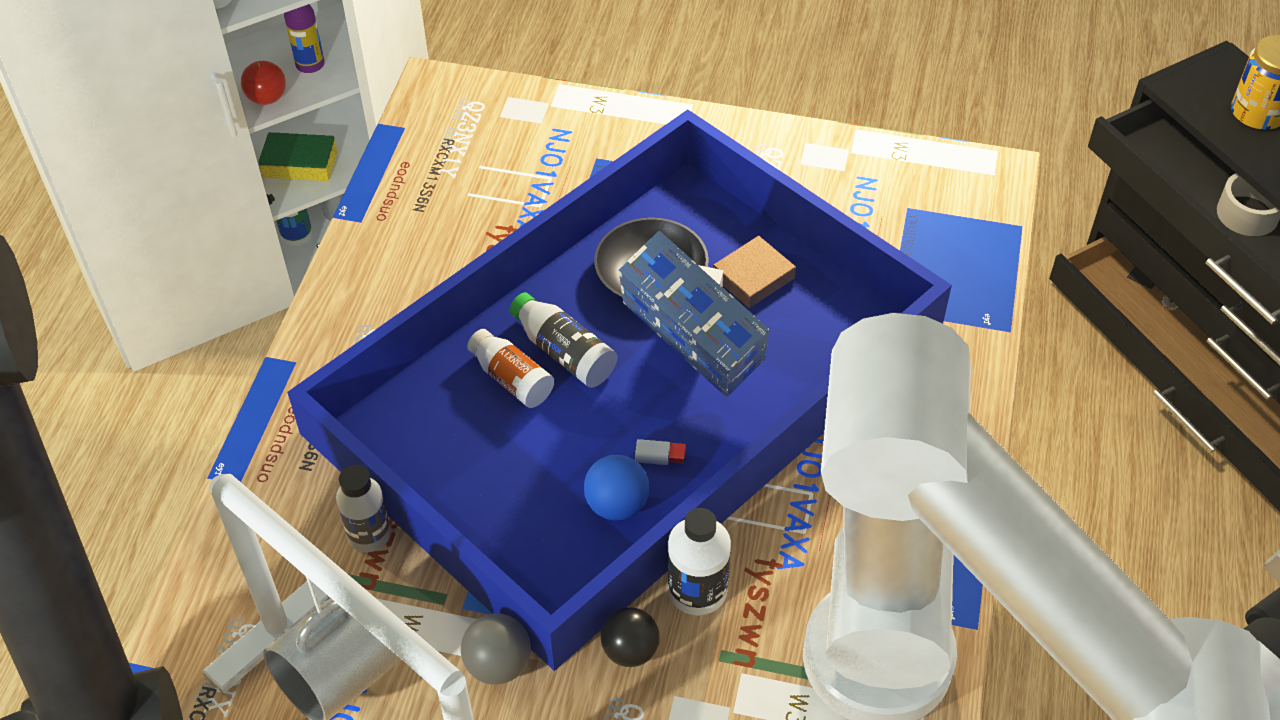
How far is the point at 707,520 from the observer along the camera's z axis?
147.9cm

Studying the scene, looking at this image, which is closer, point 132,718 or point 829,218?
point 132,718

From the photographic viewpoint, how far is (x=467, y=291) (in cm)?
175.3

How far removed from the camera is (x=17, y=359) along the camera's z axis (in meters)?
1.078

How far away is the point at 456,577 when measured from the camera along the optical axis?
1.580 m

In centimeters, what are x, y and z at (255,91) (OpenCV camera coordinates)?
(-59.4, -41.5, 244.0)

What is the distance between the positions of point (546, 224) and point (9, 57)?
0.857 m

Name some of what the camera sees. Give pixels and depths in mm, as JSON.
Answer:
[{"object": "bottle", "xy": [362, 509], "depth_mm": 1549}]

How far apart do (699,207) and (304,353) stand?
498 millimetres

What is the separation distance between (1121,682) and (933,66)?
2.146 metres

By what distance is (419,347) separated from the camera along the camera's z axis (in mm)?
1747

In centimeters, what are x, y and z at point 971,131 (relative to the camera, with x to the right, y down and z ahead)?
(63.3, -43.7, 301.8)

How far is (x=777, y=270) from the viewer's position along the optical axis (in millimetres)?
1807

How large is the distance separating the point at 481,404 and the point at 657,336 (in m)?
0.214

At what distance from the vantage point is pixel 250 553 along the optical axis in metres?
1.421

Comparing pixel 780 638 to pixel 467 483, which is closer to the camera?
pixel 780 638

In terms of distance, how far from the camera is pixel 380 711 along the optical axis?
4.914 feet

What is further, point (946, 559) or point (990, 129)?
point (990, 129)
